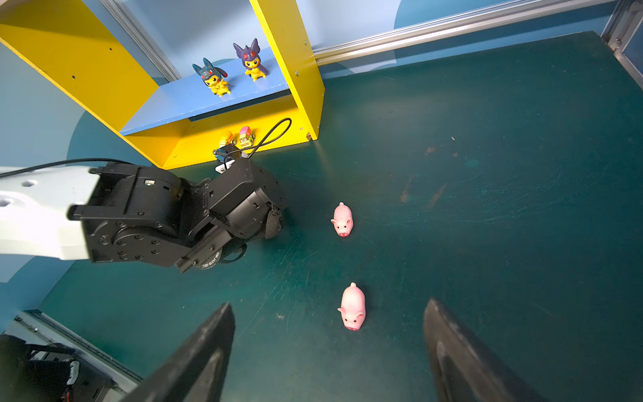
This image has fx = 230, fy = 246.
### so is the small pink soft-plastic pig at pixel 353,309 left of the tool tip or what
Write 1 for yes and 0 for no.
0

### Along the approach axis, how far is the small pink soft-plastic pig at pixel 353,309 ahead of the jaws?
~13.2 cm

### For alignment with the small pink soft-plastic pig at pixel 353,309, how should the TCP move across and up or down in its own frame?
3.9 cm to the right; 17.0 cm down

